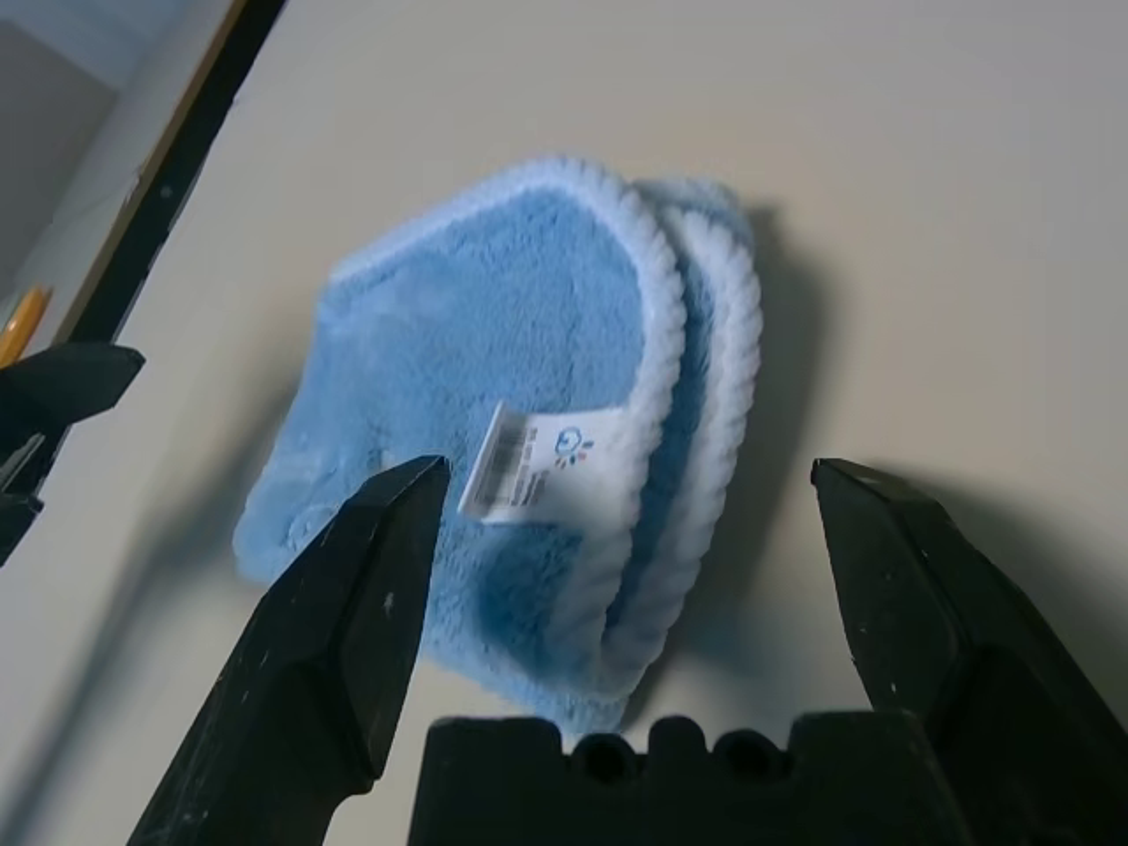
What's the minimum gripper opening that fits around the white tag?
0.9 inches
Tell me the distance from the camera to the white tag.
5.6 inches
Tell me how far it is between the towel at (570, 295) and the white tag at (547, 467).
1.6 inches
